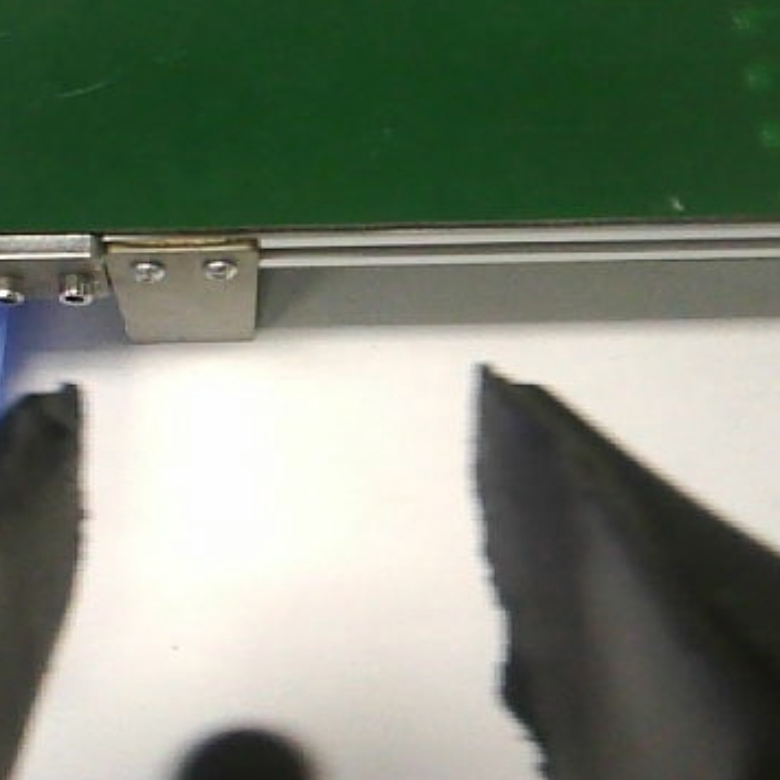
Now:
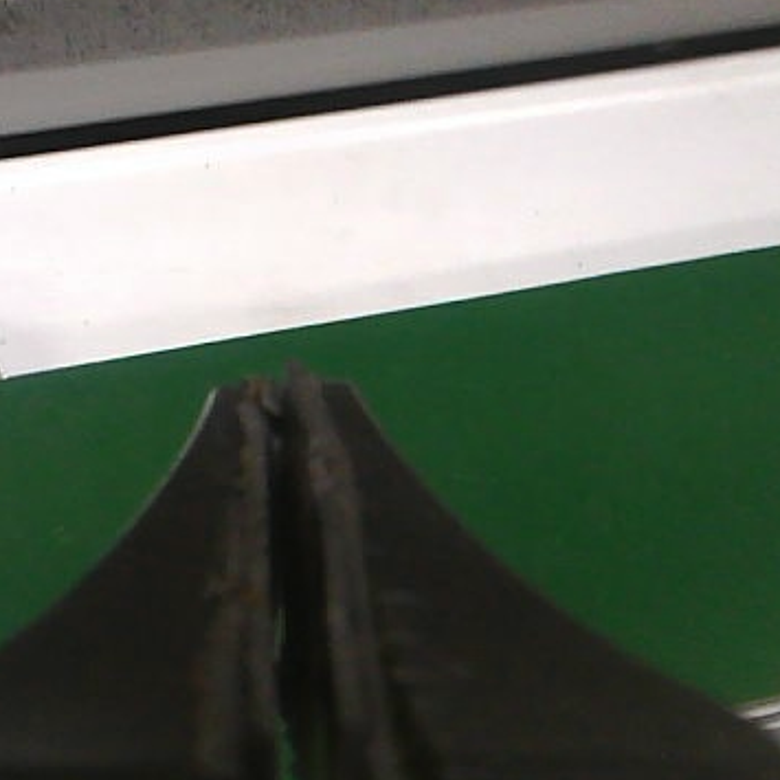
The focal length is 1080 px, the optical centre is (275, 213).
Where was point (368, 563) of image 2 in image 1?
on the gripper
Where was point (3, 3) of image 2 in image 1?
out of view
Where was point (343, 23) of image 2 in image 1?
out of view
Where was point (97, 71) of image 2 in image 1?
out of view
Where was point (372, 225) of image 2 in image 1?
out of view
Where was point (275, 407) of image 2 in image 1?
on the gripper
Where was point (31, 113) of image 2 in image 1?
out of view
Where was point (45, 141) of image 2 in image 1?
out of view
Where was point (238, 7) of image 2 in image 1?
out of view
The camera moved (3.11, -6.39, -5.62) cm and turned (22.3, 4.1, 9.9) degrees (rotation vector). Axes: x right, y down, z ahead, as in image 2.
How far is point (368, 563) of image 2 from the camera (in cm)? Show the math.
Match in image 1: it moves with the camera, so can't triangulate
Estimated depth ≈ 7.6 cm
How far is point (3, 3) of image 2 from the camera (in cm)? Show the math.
Match in image 1: out of view, so can't triangulate
Estimated depth ≈ 45.8 cm
